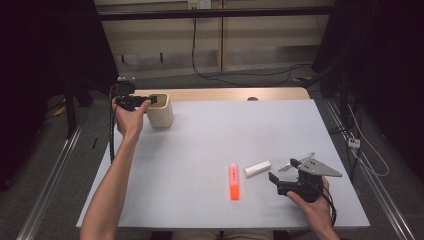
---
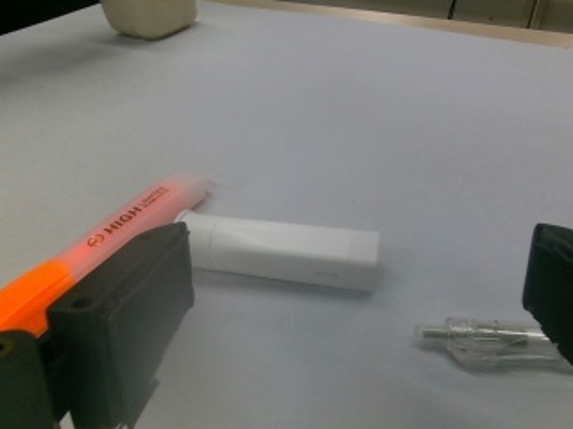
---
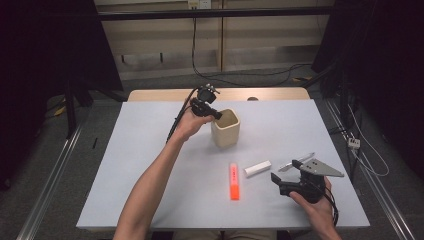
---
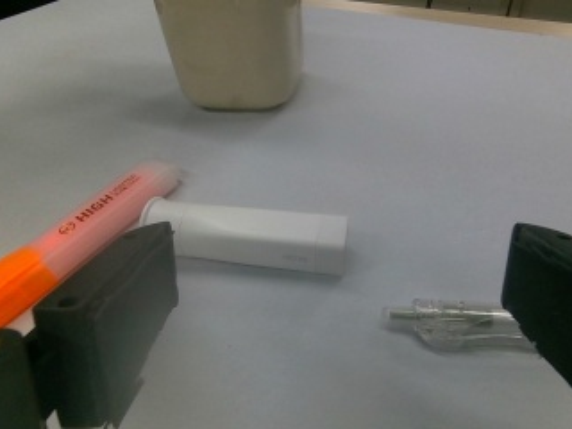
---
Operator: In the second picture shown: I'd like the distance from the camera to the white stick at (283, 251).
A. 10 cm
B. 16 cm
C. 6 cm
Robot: B
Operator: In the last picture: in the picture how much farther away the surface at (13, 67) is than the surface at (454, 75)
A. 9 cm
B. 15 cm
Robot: A
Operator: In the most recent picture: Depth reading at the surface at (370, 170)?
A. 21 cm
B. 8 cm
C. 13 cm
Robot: A
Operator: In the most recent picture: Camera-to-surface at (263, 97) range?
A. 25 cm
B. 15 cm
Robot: A
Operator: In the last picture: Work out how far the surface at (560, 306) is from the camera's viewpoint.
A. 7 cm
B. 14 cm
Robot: A
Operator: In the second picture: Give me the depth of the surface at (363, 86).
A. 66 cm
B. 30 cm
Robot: B
